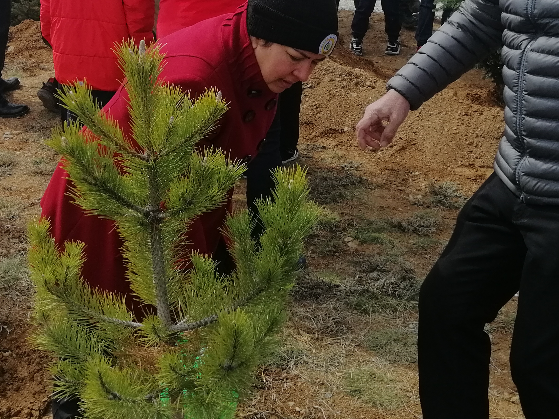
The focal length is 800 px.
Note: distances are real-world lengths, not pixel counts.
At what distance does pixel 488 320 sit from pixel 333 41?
2.71 feet

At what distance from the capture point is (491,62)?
548cm

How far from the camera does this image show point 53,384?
2460 mm

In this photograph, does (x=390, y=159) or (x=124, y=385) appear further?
(x=390, y=159)

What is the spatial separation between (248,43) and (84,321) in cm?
78

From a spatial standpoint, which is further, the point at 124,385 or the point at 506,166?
the point at 506,166

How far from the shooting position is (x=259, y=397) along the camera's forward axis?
2.85 m

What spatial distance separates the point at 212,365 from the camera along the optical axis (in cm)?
154

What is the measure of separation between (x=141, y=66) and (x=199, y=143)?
0.43 metres

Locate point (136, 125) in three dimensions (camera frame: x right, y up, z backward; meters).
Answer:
(-0.27, 0.16, -1.50)

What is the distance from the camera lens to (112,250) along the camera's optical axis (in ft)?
7.00

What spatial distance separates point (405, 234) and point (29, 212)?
6.59 ft

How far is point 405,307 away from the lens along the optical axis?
11.6 feet

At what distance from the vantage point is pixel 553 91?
1824 millimetres

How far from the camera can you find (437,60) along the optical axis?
7.11 ft

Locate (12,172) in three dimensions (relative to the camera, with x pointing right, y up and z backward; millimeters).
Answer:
(-1629, 228, -4852)

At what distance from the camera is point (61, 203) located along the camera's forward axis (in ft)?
6.88

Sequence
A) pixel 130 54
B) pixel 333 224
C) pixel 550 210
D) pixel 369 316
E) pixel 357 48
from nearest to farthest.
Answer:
1. pixel 130 54
2. pixel 550 210
3. pixel 369 316
4. pixel 333 224
5. pixel 357 48

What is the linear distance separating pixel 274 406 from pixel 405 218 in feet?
6.21

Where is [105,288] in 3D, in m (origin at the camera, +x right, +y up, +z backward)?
(-0.46, -0.21, -2.16)

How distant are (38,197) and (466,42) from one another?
3063 mm

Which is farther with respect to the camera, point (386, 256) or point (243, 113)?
point (386, 256)

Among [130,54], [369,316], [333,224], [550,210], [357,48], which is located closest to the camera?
[130,54]
